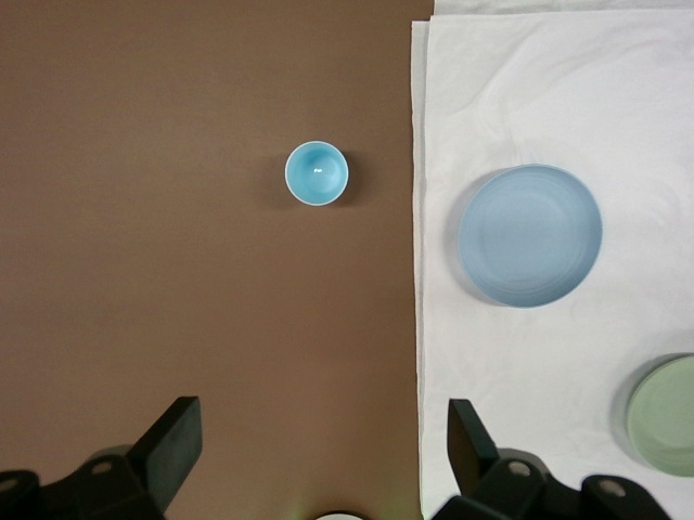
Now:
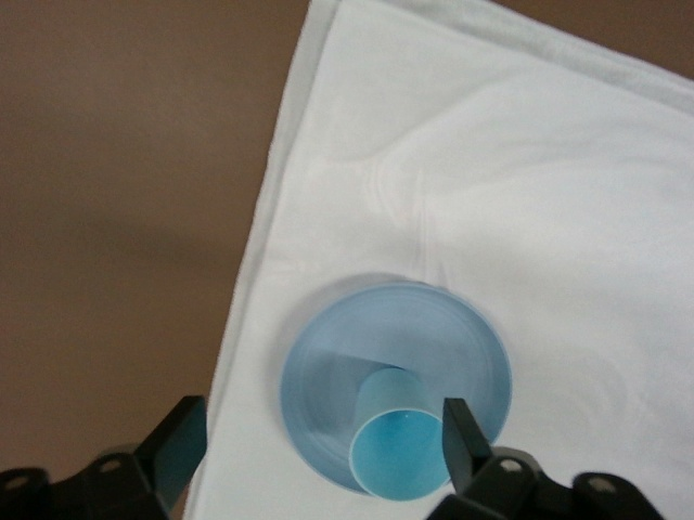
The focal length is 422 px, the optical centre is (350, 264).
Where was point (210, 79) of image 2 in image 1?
[368, 91]
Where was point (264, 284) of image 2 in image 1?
[429, 199]
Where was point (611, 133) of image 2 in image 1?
[611, 38]
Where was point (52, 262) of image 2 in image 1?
[306, 226]
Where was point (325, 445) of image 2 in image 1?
[494, 286]
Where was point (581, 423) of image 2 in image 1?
[654, 225]
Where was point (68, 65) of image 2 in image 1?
[291, 111]
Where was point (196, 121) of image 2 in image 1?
[367, 118]
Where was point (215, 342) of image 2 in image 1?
[410, 244]
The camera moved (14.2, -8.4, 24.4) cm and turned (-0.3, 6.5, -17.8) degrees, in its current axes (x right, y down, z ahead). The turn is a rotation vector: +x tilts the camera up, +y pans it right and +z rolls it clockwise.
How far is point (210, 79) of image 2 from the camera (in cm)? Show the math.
Same point in image 1: (368, 91)
Lens distortion: small
Without the rotation = (368, 91) rotated by (0.3, -6.5, 17.8) degrees = (373, 96)
Shift in x = 373 − 210 = 163 px
Pixels from centre = 373 − 350 = 23 px
Depth = (focal length × move right − pixels from centre × move ahead) ÷ shift = (422 × 14.2 − 23 × 24.4) ÷ 163 = (5992.4 − 561.2) ÷ 163 = 5431.2 ÷ 163 = 33.3 cm
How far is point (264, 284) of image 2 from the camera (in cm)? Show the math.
Same point in image 1: (429, 199)
Lens distortion: small
Without the rotation = (429, 199) rotated by (0.3, -6.5, 17.8) degrees = (397, 217)
Shift in x = 397 − 264 = 133 px
Pixels from centre = 397 − 350 = 47 px
Depth = (focal length × move right − pixels from centre × move ahead) ÷ shift = (422 × 14.2 − 47 × 24.4) ÷ 133 = (5992.4 − 1146.8) ÷ 133 = 4845.6 ÷ 133 = 36.4 cm
